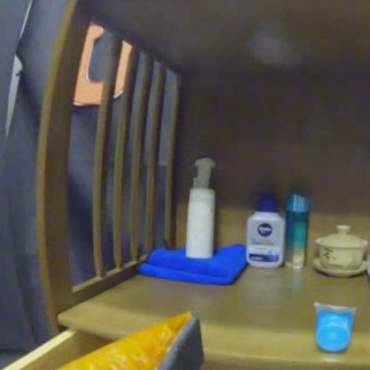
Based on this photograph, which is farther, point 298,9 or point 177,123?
point 177,123

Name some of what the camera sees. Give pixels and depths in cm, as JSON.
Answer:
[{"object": "small blue cup", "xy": [333, 327], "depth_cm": 27.5}, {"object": "countertop", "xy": [269, 317], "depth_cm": 36.6}]

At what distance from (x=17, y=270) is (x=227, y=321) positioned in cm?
117.9

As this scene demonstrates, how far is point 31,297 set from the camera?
1293 mm

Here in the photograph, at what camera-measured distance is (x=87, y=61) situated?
1.095 metres

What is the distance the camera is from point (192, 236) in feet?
1.960

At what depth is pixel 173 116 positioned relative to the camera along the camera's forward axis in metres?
0.622

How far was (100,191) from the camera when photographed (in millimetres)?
440

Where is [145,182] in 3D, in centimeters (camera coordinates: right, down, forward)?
(-6.1, -0.5, 56.3)

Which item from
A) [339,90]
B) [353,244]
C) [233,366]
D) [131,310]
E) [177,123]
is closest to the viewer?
[233,366]

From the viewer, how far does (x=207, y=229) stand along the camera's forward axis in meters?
0.593

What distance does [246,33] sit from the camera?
0.421 metres

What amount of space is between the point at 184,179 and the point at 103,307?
32.2 cm

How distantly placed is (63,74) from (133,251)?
29.3cm

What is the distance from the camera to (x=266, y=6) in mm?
339

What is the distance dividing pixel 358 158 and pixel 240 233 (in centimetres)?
24.5

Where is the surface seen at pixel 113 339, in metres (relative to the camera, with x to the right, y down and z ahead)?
(-0.080, 0.165, 0.322)

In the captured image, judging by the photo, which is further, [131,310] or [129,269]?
[129,269]
